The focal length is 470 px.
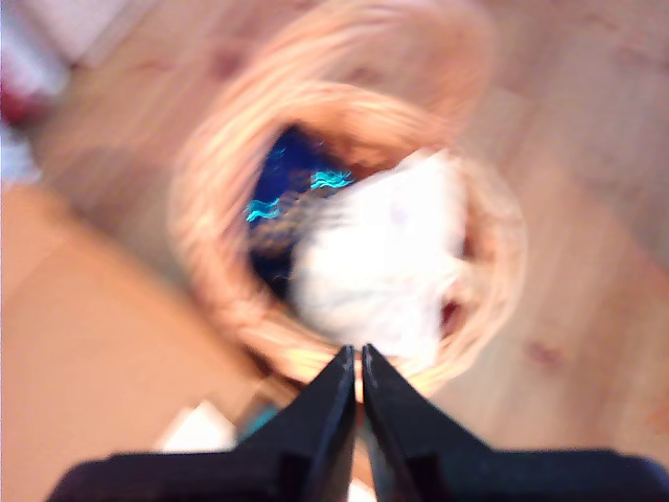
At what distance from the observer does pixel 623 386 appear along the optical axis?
0.374 metres

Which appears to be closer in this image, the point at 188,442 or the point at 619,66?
the point at 188,442

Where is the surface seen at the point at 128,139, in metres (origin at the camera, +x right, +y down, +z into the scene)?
(-0.198, -0.108, 0.439)

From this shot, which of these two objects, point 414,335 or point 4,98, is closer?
point 414,335

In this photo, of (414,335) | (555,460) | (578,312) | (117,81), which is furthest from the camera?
(117,81)

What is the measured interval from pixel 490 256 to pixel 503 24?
32.1cm

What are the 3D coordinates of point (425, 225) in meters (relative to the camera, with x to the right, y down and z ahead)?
(0.050, -0.019, 0.280)

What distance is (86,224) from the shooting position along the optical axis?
0.411 meters

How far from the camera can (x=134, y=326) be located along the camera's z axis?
0.330m

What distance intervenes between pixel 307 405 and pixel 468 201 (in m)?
0.223

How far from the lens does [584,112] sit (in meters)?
0.453

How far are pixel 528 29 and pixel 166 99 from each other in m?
0.367

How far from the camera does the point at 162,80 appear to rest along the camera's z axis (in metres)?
0.461

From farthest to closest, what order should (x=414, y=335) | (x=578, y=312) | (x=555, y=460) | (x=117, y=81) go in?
(x=117, y=81) → (x=578, y=312) → (x=414, y=335) → (x=555, y=460)

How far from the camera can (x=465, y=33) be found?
0.481 m

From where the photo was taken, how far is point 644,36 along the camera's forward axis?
48.1 centimetres

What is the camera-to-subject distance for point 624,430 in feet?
1.191

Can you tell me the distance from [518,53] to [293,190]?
0.988ft

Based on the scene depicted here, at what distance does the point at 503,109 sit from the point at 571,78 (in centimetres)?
7.8

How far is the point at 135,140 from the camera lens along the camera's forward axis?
1.441 ft

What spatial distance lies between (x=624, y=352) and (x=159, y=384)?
1.165 feet

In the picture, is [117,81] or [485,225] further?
[117,81]

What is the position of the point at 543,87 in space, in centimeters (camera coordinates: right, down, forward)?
(19.6, -16.4, 46.2)
